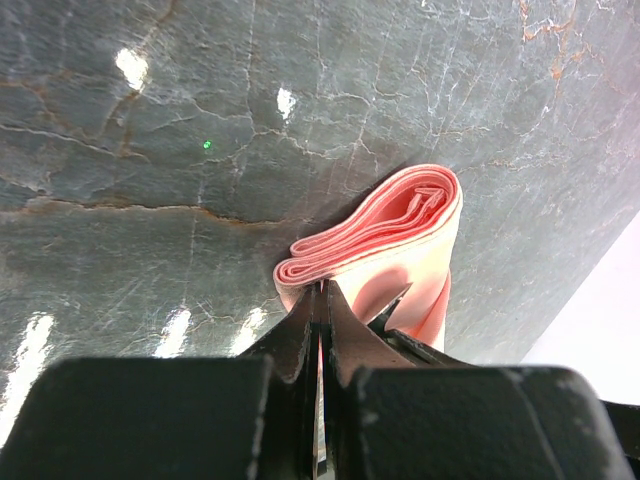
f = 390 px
* **range the surface at <394, 316> to the surface at <86, 234>:** 146 mm
* **estimated 3D distance, the surface at <183, 53> to the surface at <269, 253>:** 69 mm
* **the surface at <183, 53> observed depth:** 83 mm
* **more remote of the surface at <269, 253> and the surface at <383, 310>:** the surface at <383, 310>
* **nearer item, the surface at <502, 304> vs the surface at <540, 45>:** the surface at <540, 45>
* **the surface at <86, 234> depth value:** 92 mm
* **the surface at <394, 316> range from camera:** 199 mm
* **the surface at <383, 310> to the surface at <502, 304> dist:** 260 mm
